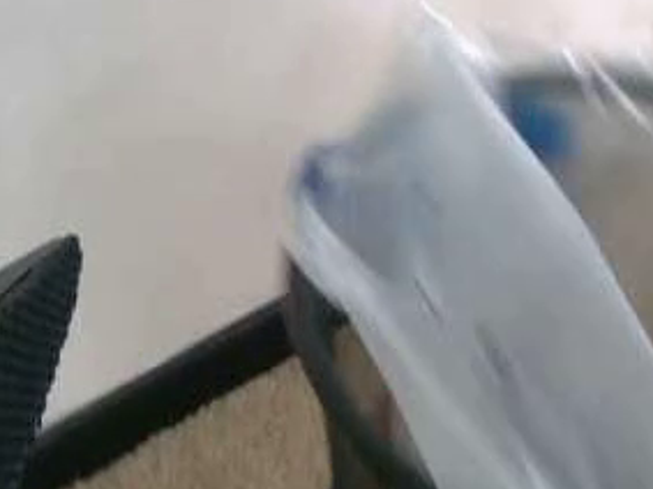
- closest between the spot at pixel (617,114) and the spot at pixel (121,252): The spot at pixel (617,114).
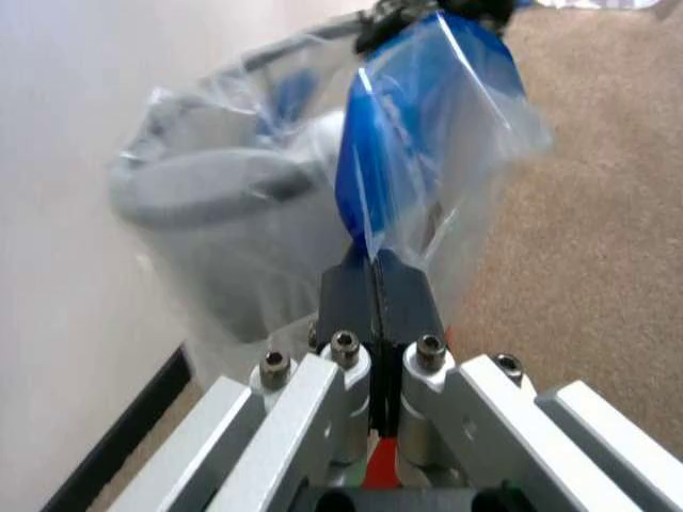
- closest between the spot at pixel (66,163) and the spot at pixel (533,72): The spot at pixel (66,163).
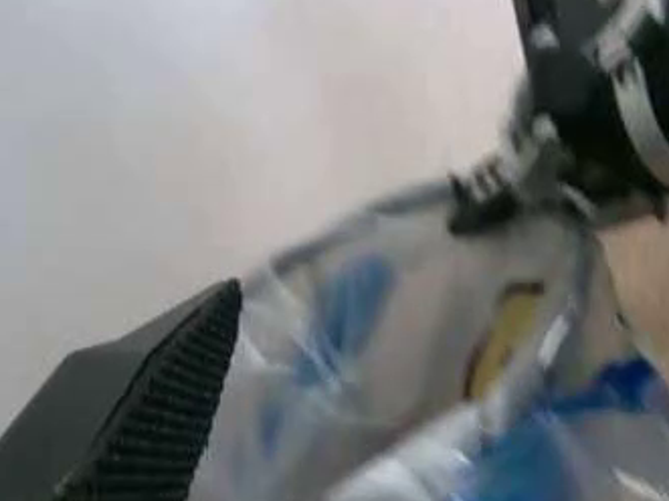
- closest between the spot at pixel (593,91) and the spot at pixel (197,17): The spot at pixel (593,91).
